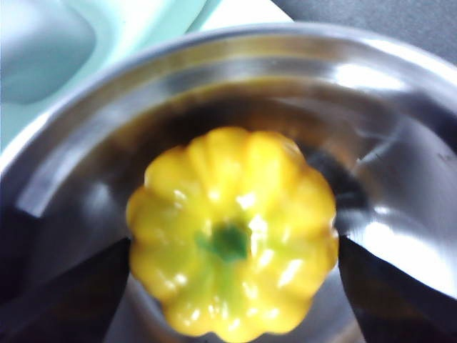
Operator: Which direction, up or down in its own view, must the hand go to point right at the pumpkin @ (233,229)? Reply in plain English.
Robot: Up.
